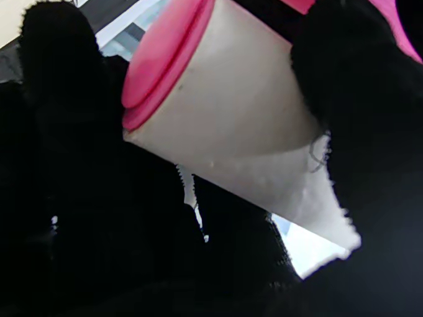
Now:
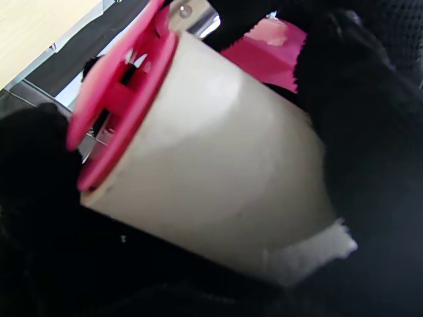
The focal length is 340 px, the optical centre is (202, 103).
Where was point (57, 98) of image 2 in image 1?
hidden
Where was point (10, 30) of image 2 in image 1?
out of view
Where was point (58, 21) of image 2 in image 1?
out of view
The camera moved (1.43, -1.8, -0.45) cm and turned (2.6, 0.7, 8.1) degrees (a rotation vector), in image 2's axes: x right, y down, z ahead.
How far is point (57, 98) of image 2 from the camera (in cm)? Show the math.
Same point in image 1: hidden, so can't triangulate
Depth by eye ≈ 59.4 cm
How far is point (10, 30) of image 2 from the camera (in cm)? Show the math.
Same point in image 1: out of view, so can't triangulate
Depth by eye ≈ 37.5 cm
